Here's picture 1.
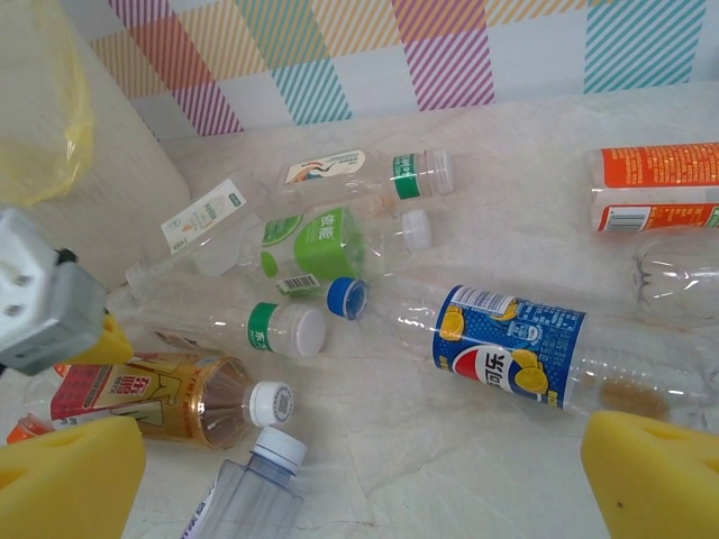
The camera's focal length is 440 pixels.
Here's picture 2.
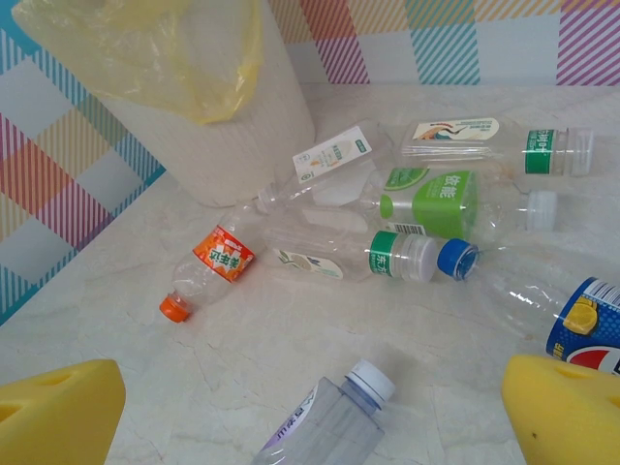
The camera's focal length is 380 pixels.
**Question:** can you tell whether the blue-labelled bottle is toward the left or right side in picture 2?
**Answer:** Right.

